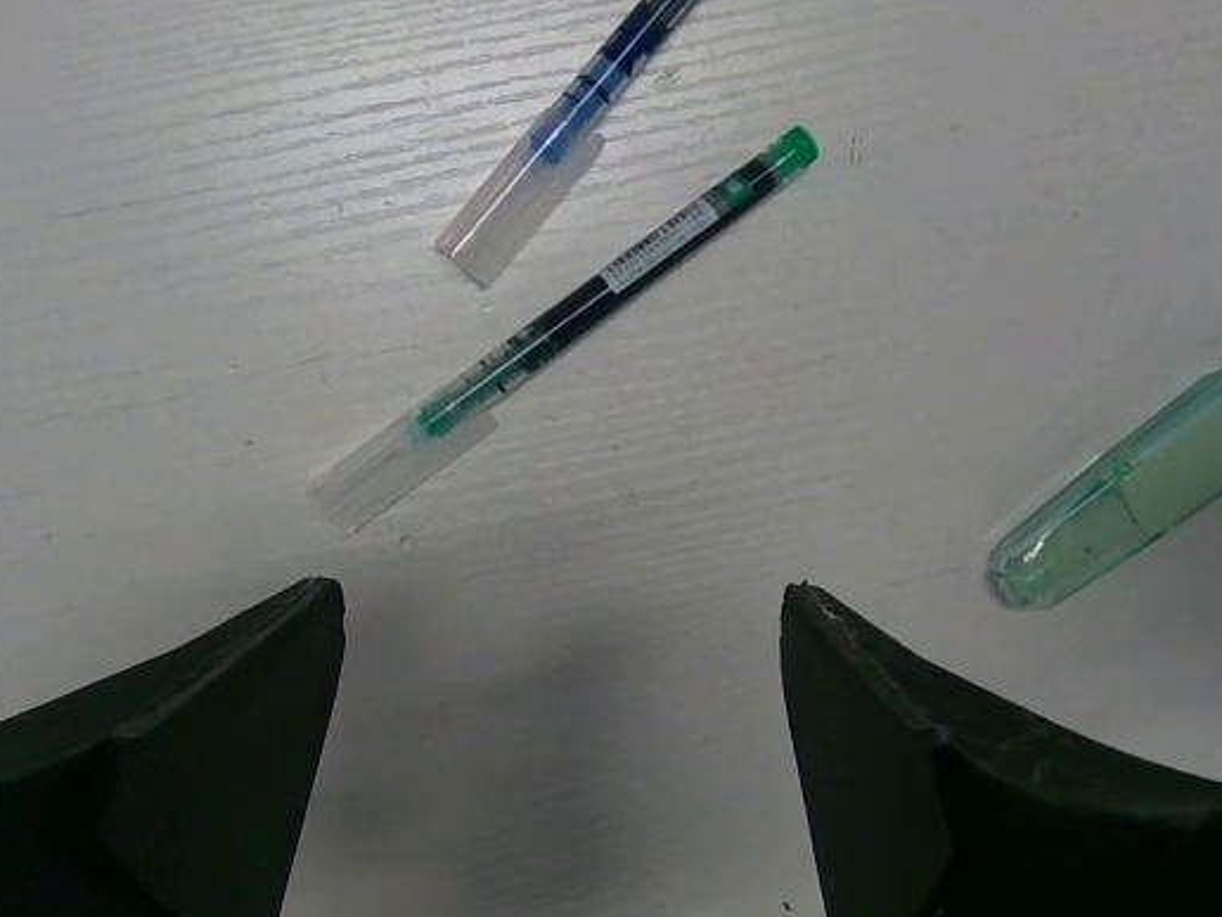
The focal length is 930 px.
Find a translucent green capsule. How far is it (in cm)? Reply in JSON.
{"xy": [1142, 489], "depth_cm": 23.7}
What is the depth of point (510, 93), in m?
0.210
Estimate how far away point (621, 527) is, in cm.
23.1
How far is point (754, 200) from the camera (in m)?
0.216
